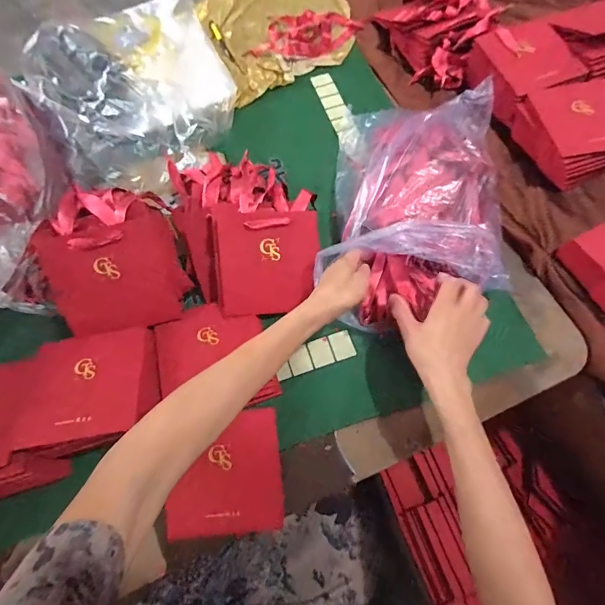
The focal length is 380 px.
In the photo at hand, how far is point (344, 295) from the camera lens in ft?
1.424

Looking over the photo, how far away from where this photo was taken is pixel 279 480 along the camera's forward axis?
1.524 feet

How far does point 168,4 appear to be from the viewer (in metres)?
0.747

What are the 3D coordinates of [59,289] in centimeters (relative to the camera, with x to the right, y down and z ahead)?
(-30.3, -1.6, 48.8)

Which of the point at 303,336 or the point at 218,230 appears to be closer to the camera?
the point at 303,336

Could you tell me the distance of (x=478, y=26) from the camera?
0.668m

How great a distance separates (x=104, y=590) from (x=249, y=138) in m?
0.662

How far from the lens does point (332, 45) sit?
773 mm

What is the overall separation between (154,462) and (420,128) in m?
0.541

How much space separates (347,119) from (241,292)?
379 millimetres

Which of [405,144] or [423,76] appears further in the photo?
[423,76]

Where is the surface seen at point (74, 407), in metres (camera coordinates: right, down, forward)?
(-0.274, 0.126, 0.469)

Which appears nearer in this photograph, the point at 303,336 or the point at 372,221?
the point at 303,336

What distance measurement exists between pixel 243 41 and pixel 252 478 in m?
0.822

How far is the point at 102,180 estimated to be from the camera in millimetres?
633

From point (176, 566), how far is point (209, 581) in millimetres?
51

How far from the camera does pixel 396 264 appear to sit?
520 mm

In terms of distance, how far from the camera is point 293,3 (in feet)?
2.902

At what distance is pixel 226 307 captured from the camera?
53.0cm

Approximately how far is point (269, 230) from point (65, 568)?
41.3 centimetres

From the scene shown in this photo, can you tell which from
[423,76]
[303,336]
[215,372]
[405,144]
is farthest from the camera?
[423,76]

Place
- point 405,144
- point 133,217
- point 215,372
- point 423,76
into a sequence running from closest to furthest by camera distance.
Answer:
point 215,372
point 133,217
point 405,144
point 423,76

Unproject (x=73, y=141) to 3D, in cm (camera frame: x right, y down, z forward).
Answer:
(-37.1, -26.2, 63.7)
